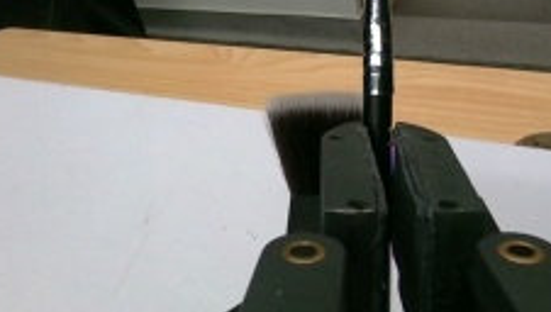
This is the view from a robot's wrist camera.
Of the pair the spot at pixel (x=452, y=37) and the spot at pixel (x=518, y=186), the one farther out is the spot at pixel (x=452, y=37).
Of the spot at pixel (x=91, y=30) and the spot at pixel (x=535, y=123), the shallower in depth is the spot at pixel (x=535, y=123).
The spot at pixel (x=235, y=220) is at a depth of 27.7 centimetres.
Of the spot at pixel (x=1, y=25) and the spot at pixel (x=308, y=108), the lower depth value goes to the spot at pixel (x=308, y=108).
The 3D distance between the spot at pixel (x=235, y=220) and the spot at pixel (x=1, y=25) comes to 125.3 centimetres.
